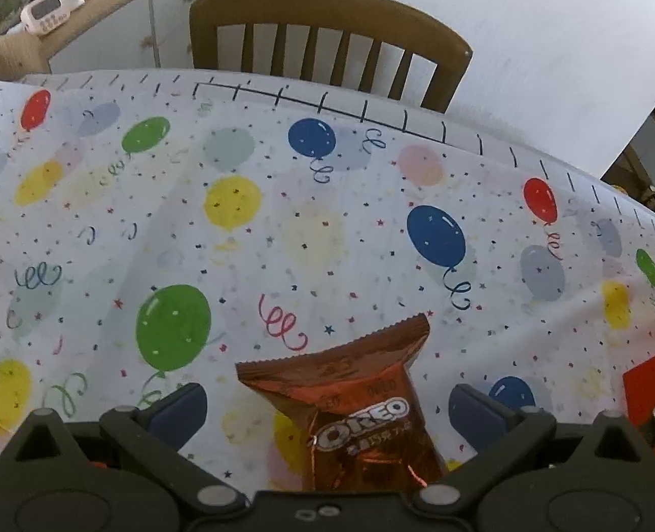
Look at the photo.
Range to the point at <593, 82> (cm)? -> The point at <593, 82> has a depth from the camera of 74.7 centimeters.
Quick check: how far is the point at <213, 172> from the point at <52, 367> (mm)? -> A string stretched from the point at <213, 172> to the point at <52, 367> would measure 165 millimeters.
